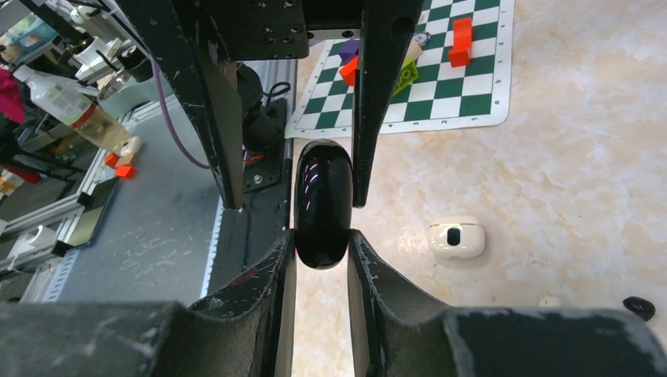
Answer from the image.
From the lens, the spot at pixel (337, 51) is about 64.5 cm away.
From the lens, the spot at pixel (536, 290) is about 29.5 cm away.
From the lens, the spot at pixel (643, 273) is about 27.0 cm away.
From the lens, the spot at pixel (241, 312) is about 6.5 cm away.
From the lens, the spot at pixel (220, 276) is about 46.0 cm away.
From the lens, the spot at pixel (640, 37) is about 38.4 cm away.
